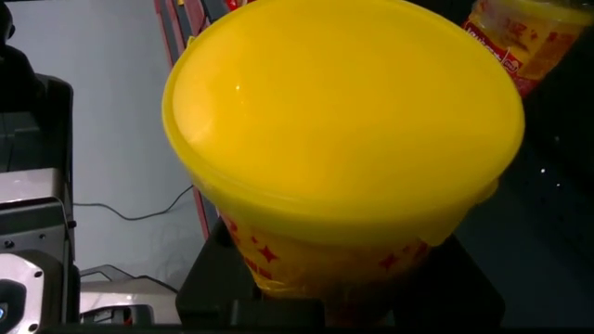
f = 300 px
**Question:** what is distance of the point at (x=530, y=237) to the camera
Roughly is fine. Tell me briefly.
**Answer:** I'd say 32 centimeters.

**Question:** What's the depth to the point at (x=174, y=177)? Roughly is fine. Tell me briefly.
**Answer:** I'd estimate 124 centimeters.

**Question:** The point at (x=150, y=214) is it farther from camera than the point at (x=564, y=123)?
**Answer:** yes

